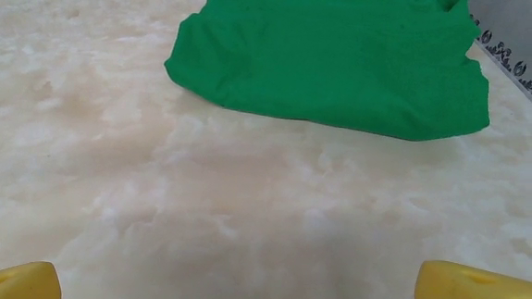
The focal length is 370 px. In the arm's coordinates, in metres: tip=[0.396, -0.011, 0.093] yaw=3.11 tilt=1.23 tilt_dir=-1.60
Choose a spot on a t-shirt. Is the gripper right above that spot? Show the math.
T-shirt: pixel (339, 65)
Spot straight below the gripper: below the picture
Gap right in the picture ≈ 0.064 m
Gap up in the picture ≈ 0.157 m
Picture right, in the arm's axes = (cos(yaw), sin(yaw)) = (cos(3.11), sin(3.11)) = (-1.000, 0.032)
Picture up, in the arm's axes = (-sin(yaw), cos(yaw)) = (-0.032, -1.000)
Move = gap right × picture right + gap up × picture up = 0.064 × (-1.000, 0.032) + 0.157 × (-0.032, -1.000) = (-0.069, -0.155) m
Goal = tip + move = (0.396, -0.011) + (-0.069, -0.155) = (0.327, -0.166) m
Length of the move = √((-0.069)² + (-0.155)²) = 0.170 m
Lined up (within 0.02 m)? 0.170 ≥ 0.02, so no
